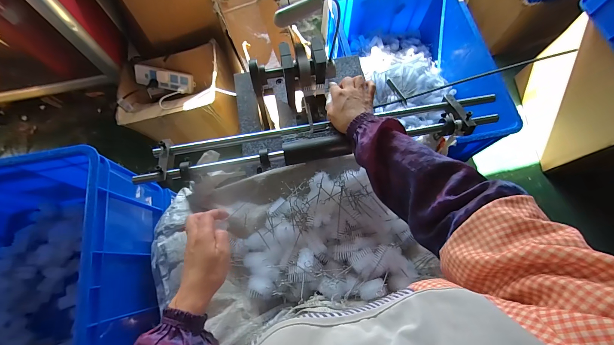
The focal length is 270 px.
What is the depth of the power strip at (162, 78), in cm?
113.9
